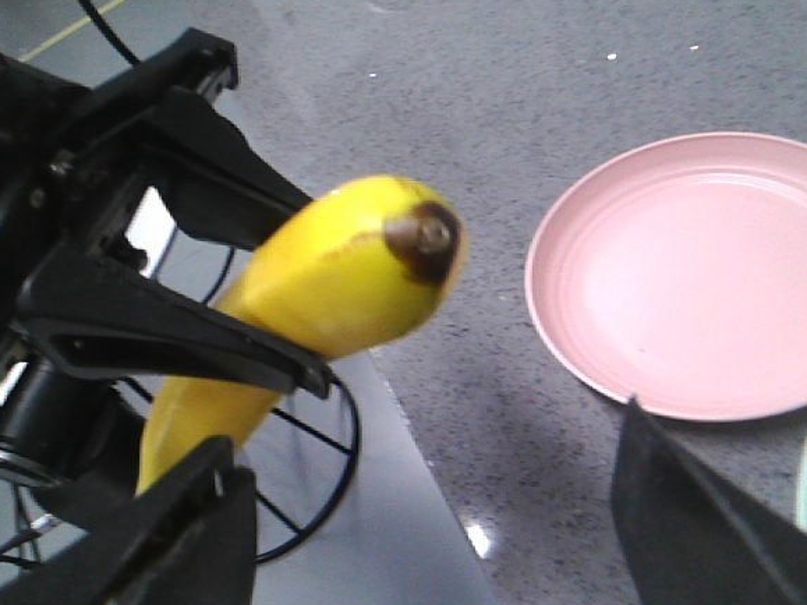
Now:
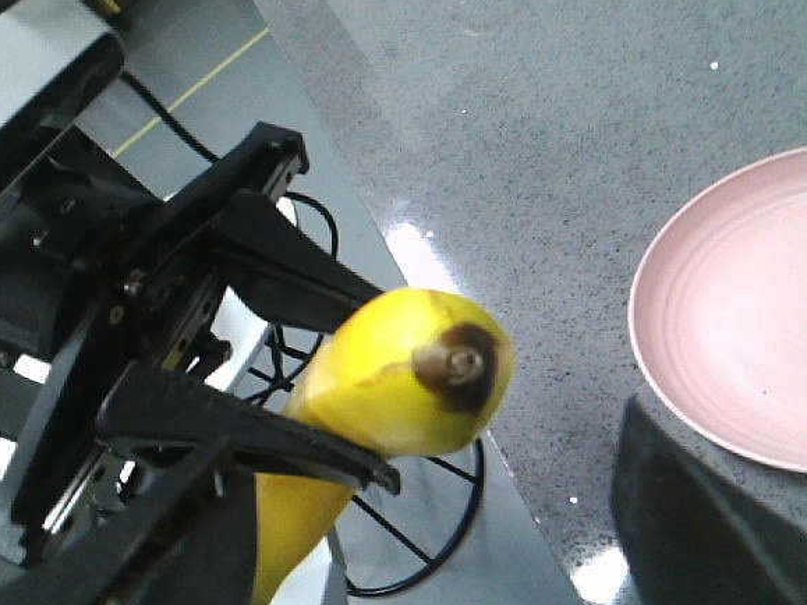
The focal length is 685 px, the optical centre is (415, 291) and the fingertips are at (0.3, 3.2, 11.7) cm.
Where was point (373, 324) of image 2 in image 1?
[338, 205]
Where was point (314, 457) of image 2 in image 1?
[247, 354]
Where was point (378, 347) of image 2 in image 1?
[345, 221]
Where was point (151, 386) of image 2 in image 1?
[79, 270]
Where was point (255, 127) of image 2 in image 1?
[186, 33]
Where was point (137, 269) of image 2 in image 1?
[65, 150]
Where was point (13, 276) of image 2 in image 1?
out of view
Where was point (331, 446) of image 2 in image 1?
[267, 343]
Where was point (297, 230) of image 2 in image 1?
[237, 134]
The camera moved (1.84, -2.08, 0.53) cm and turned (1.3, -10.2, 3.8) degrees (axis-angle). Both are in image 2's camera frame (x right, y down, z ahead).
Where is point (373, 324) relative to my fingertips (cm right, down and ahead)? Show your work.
Match in image 1: (338, 205)
Lens distortion: small
With the camera's turn undone = (338, 205) rotated by (-1.3, 10.2, -3.8) degrees = (455, 222)
Disparity in y = 222 - 324 = -102 px
Pixels from centre = 222 - 291 = -69 px
Depth = (focal length × move down - pixels from centre × move ahead) / disparity = (685 × (-2.08) - (-69) × 0.53) / (-102) = (-1424.8 - (-36.57)) / (-102) = -1388.23 / (-102) = 13.6 cm
Right of the camera = (x - centre x) × depth / focal length = (373 - 415) × 13.6 / 685 = -0.8 cm
Down from the camera = (y - centre y) × depth / focal length = (324 - 291) × 13.6 / 685 = 0.7 cm
Offset = (right, down, depth) - fingertips = (-0.8, 0.7, 13.6) - (0.3, 3.2, 11.7) = (-1.1, -2.5, 1.9) cm
Between the fingers? no
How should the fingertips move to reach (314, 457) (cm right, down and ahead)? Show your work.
Match in image 1: (247, 354)
Lens distortion: small
With the camera's turn undone = (247, 354) rotated by (-1.3, 10.2, -3.8) degrees = (377, 375)
Disparity in y = 375 - 457 = -82 px
Pixels from centre = 375 - 291 = 84 px
Depth = (focal length × move down - pixels from centre × move ahead) / disparity = (685 × (-2.08) - 84 × 0.53) / (-82) = (-1424.8 - 44.52) / (-82) = -1469.32 / (-82) = 17.9 cm
Right of the camera = (x - centre x) × depth / focal length = (314 - 415) × 17.9 / 685 = -2.6 cm
Down from the camera = (y - centre y) × depth / focal length = (457 - 291) × 17.9 / 685 = 4.3 cm
Offset = (right, down, depth) - fingertips = (-2.6, 4.3, 17.9) - (0.3, 3.2, 11.7) = (-2.9, 1.1, 6.2) cm
Between the fingers? no
